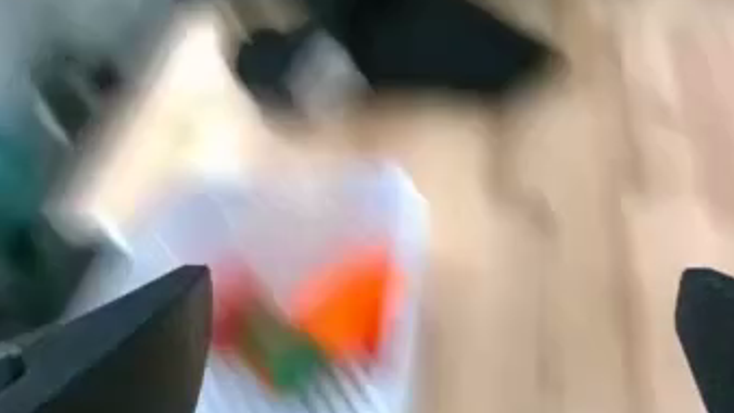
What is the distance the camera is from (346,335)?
41.7 centimetres

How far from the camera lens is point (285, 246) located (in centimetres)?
43.9

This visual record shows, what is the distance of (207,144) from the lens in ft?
2.036

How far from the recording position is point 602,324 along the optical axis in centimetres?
41.9

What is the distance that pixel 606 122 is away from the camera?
539mm

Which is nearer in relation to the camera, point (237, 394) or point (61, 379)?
point (61, 379)

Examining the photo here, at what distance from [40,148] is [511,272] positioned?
29.0 centimetres

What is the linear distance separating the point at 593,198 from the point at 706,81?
16.2cm

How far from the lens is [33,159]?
36.3cm

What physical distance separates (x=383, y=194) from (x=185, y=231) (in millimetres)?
123

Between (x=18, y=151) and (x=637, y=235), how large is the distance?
0.371m

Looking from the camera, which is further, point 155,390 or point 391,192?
point 391,192

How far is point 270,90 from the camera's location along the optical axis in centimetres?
64.3

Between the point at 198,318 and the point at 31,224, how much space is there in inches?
11.81

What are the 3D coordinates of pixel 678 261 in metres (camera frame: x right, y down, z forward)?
(0.193, 0.034, 0.433)

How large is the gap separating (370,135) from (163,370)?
0.505m

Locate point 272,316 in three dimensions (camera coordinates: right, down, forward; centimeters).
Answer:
(-5.8, 6.7, 44.0)

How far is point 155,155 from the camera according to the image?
2.038 feet

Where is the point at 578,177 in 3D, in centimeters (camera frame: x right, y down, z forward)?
(15.3, -2.1, 50.4)

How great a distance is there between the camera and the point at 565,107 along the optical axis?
1.842 feet

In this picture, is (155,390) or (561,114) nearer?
(155,390)
